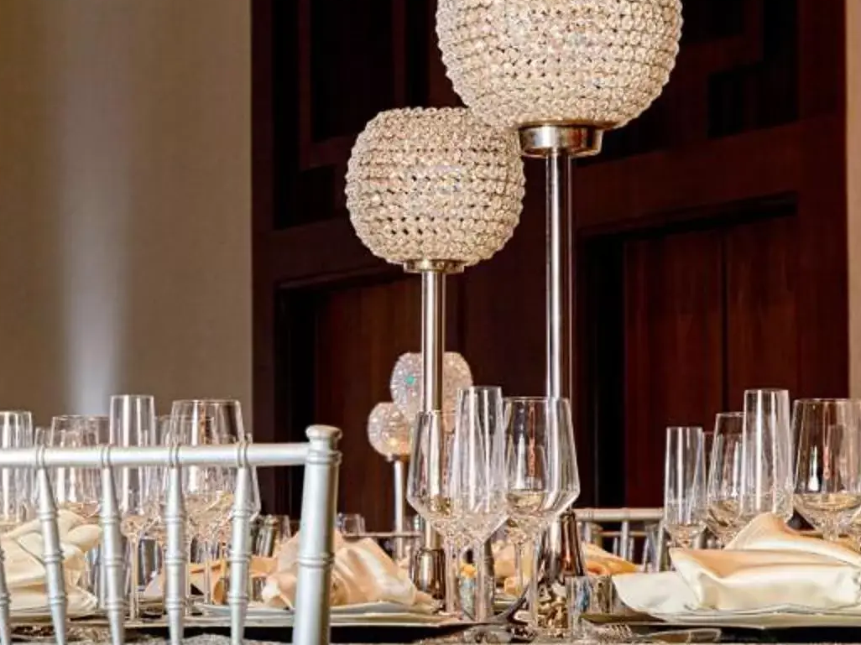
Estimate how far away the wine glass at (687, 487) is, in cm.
306.0
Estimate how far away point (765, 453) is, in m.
2.941
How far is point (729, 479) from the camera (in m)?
3.012
